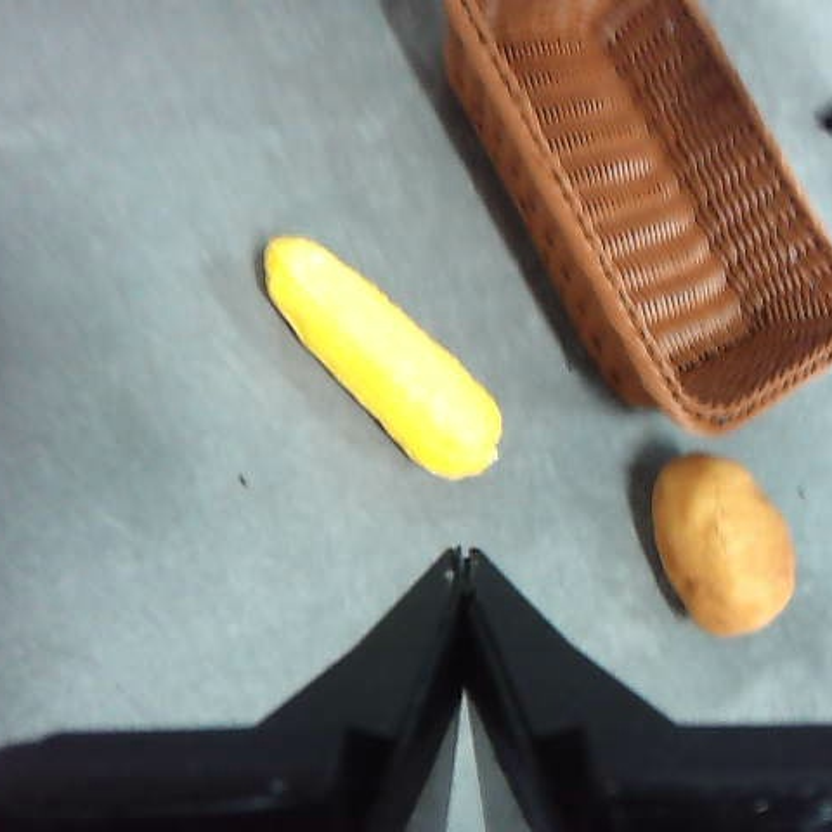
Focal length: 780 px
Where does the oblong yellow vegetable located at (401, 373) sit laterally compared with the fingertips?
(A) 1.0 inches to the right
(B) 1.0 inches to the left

B

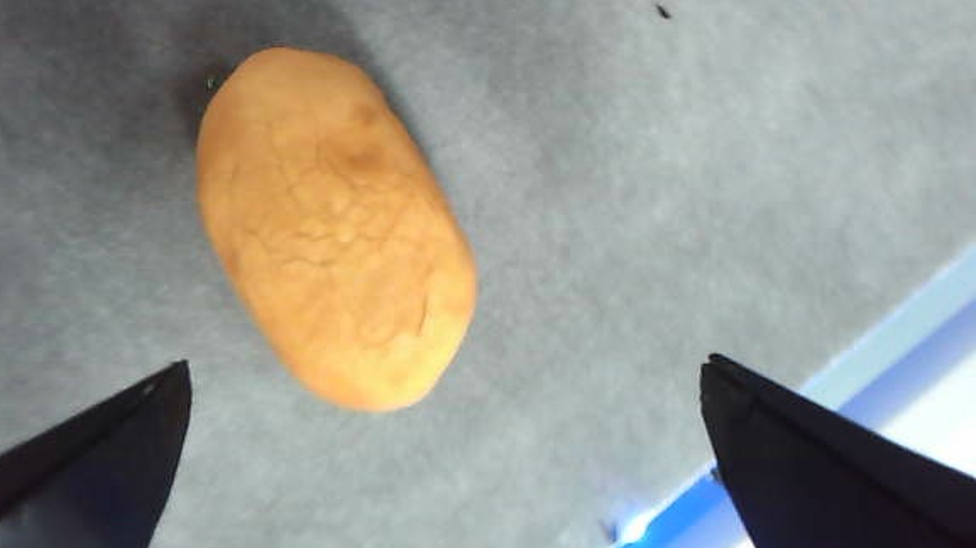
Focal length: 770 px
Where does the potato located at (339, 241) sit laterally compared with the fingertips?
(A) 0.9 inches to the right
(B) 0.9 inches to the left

B

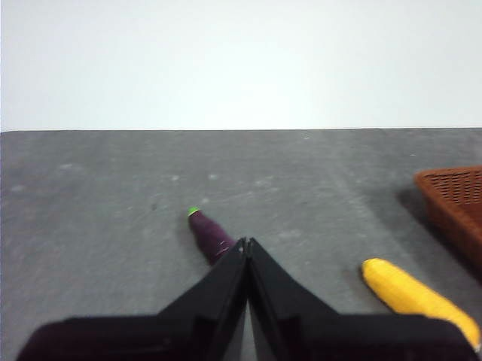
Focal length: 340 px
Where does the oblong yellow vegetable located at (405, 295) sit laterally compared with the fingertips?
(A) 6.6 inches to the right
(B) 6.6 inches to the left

A

